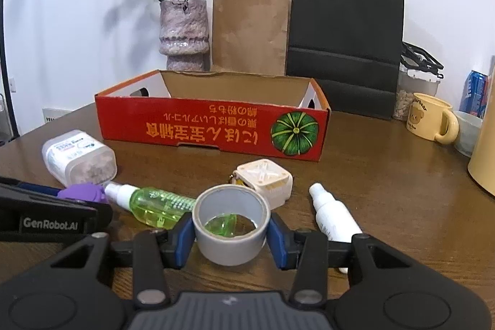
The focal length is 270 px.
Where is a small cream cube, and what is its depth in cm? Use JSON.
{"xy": [264, 182], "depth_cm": 23.1}
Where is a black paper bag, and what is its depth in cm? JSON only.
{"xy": [347, 40], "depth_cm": 49.5}
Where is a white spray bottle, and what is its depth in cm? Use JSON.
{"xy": [332, 216], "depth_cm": 20.0}
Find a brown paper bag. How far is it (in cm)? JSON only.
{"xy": [250, 31], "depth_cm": 60.4}
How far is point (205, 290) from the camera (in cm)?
16.6
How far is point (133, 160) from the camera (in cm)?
32.8
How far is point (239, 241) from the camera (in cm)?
12.2
